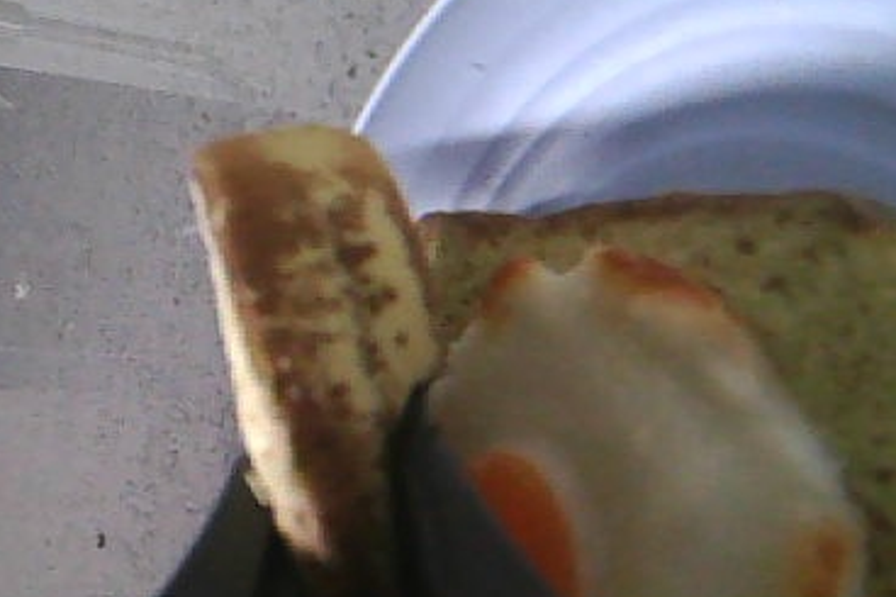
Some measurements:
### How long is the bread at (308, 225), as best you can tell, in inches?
It's 1.6 in long.

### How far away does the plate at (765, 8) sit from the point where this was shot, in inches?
Estimated at 6.9 in.

